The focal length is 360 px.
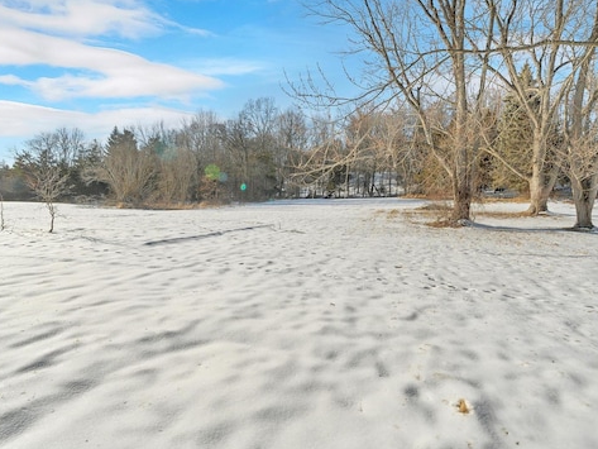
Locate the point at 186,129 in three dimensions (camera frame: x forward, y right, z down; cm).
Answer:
(4927, -1526, -1295)

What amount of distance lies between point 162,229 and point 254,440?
9.15 metres

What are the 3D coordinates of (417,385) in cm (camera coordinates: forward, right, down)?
(229, 75, 100)

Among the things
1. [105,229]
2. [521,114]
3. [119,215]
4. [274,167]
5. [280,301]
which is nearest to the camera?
[280,301]

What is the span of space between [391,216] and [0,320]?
49.1ft

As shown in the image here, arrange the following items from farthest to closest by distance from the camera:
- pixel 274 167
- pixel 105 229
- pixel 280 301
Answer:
pixel 274 167, pixel 105 229, pixel 280 301

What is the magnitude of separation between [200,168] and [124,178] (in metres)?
11.1

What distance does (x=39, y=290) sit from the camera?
155 inches

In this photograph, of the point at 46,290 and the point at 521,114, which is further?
the point at 521,114

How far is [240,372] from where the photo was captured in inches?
94.0

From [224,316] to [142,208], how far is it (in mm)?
24083

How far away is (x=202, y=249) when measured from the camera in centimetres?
688

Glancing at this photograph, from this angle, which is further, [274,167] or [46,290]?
[274,167]

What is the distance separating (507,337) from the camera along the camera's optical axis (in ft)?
9.96

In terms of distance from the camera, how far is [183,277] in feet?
15.4

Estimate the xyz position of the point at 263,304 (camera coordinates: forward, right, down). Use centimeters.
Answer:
(372, -36, 81)

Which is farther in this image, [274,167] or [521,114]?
[274,167]

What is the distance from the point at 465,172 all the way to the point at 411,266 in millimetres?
6614

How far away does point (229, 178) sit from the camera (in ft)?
125

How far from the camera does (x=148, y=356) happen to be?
102 inches

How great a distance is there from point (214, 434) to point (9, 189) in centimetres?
4536

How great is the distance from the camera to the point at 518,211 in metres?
18.4

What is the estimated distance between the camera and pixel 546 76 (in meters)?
12.1
